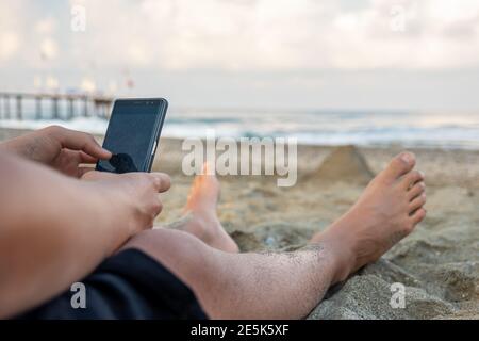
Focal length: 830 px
Measured from the camera, the black shorts at pixel (125, 294) are 100.9 centimetres away.
The direct distance between the surface at (76, 237) and the black smartphone at pixel (133, 134) works out to 44.4 centimetres.
The picture puts the black smartphone at pixel (133, 134) at a depth of 134.5 centimetres.
The camera depth at the surface at (89, 225) is 94.7 centimetres.
The surface at (351, 240) lies at roughly 157.5 centimetres from the camera.
As the crow flies, the black shorts at pixel (125, 294) to the surface at (89, 225) is 11.2 centimetres.
The picture puts the surface at (11, 278) at a depth of 88.5 centimetres.
